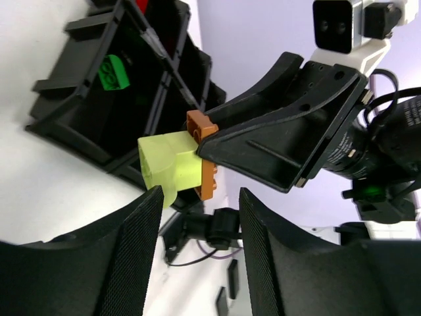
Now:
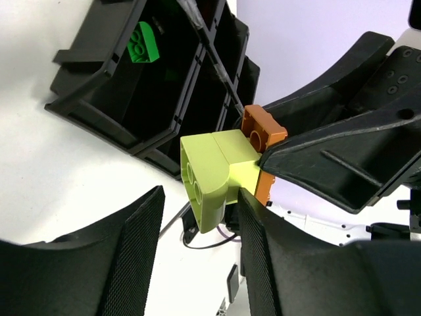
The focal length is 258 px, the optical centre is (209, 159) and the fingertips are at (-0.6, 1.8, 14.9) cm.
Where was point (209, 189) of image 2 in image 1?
[157, 169]
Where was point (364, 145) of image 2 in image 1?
[283, 135]
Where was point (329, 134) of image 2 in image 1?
[249, 126]
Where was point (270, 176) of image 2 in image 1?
[211, 164]
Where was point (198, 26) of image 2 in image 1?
[162, 56]
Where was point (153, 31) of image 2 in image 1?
[123, 63]
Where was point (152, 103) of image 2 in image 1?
[124, 125]
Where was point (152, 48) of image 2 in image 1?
[123, 77]
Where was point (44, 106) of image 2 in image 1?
[24, 128]
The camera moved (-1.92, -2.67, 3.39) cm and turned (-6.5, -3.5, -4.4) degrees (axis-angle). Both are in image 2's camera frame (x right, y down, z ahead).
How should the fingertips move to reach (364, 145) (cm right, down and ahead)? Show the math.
Match in image 1: (283, 135)
Lens distortion: small
With the camera's turn undone = (283, 135) rotated by (6.5, 3.5, 4.4) degrees = (305, 111)
Parallax in x = 305 - 364 = -59 px
Pixels from centre = 305 - 209 = 96 px
Depth = (focal length * move right - pixels from centre * move ahead) / parallax = (258 * (-1.92) - 96 * 3.39) / (-59) = (-495.36 - 325.44) / (-59) = -820.8 / (-59) = 13.9 cm
Right of the camera = (x - centre x) * depth / focal length = (364 - 209) * 13.9 / 258 = 8.4 cm
Down from the camera = (y - centre y) * depth / focal length = (145 - 159) * 13.9 / 258 = -0.8 cm
From the fingertips = (right, down, depth) - fingertips = (8.4, -0.8, 13.9) - (-0.6, 1.8, 14.9) = (9.0, -2.6, -1.0) cm
Is that point where the fingertips would close? no
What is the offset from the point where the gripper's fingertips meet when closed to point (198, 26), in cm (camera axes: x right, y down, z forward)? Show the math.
Match in image 1: (162, 56)
Lens distortion: small, but the parallax is too slight for a reliable depth
Depth by eye ~ 31.7 cm
Right of the camera ~ -1.3 cm
Down from the camera ~ -16.5 cm
From the fingertips = (right, down, depth) - fingertips = (-1.3, -16.5, 31.7) - (-0.6, 1.8, 14.9) = (-0.7, -18.3, 16.8) cm
Is that point where the fingertips would close? no
